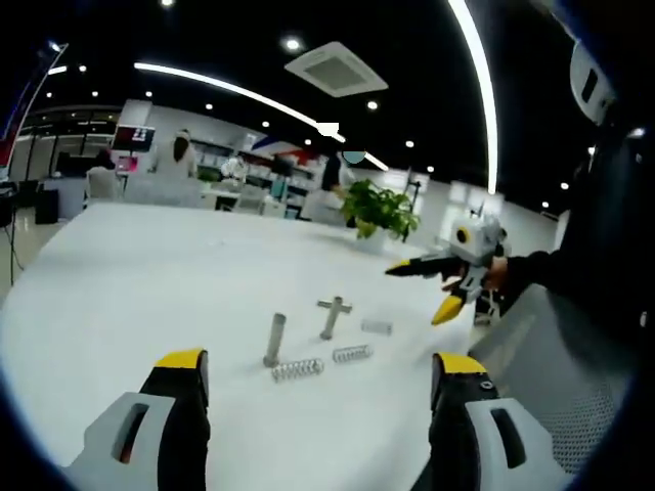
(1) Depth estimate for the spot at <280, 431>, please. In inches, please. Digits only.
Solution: 4.8
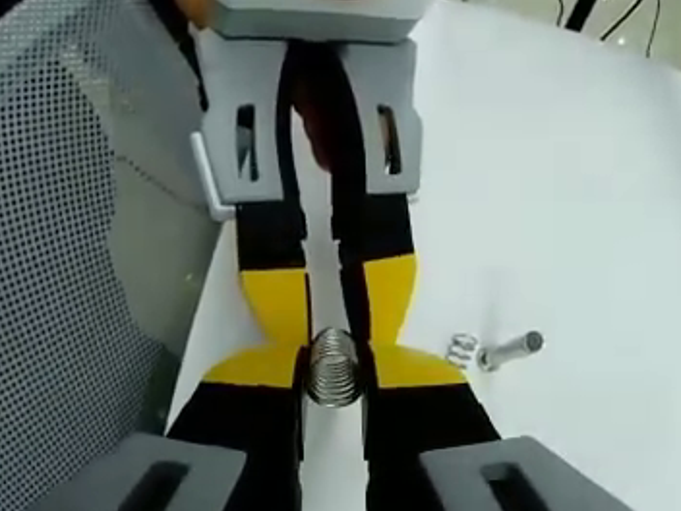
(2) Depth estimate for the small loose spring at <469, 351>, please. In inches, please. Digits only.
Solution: 9.7
